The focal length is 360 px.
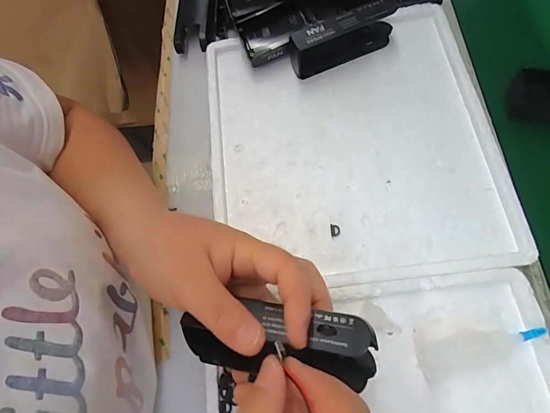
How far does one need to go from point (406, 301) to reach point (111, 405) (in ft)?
0.72

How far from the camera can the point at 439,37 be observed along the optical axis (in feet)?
1.18

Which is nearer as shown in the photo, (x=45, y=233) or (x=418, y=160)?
(x=45, y=233)

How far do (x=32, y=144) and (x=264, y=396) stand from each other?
0.777ft

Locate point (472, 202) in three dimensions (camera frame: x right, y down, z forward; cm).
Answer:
(16.6, -0.5, 31.0)

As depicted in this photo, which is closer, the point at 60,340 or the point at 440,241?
the point at 60,340

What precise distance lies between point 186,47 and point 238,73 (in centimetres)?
7.7

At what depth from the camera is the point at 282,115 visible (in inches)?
13.87

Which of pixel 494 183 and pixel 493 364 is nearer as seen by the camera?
pixel 493 364

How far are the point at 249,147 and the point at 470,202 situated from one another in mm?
200

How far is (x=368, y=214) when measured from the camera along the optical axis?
31.7 cm

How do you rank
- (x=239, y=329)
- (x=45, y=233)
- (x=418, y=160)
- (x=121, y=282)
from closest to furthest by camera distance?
(x=239, y=329)
(x=45, y=233)
(x=121, y=282)
(x=418, y=160)

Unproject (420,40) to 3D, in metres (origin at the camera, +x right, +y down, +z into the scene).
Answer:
(0.146, -0.168, 0.357)

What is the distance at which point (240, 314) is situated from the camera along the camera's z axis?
0.618 ft

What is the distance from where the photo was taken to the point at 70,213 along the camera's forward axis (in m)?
0.24

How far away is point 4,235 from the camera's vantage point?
7.68 inches

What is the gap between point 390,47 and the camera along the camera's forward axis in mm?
359

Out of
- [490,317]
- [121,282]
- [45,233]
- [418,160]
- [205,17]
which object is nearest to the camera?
[45,233]

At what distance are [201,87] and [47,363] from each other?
0.29m

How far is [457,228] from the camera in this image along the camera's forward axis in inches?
11.98

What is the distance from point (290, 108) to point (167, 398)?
28.1 cm

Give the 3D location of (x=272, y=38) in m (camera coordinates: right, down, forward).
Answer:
(-0.003, -0.181, 0.374)

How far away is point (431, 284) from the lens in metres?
0.29
